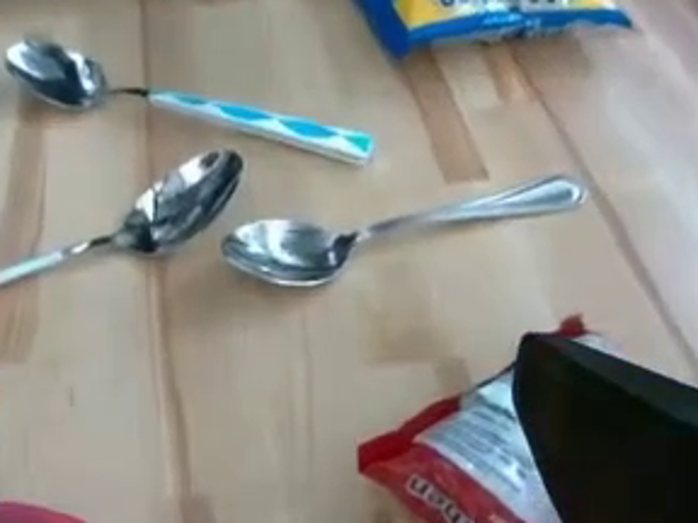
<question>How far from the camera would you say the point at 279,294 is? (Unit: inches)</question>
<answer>13.7 in</answer>
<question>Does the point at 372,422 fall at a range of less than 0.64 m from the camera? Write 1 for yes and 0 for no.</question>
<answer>1</answer>
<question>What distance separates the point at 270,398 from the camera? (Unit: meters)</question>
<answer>0.316 m</answer>
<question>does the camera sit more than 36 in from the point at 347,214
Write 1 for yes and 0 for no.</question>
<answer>0</answer>
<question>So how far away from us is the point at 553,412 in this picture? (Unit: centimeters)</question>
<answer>10.5 cm</answer>
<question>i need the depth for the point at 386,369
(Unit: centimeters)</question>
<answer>33.1 cm</answer>
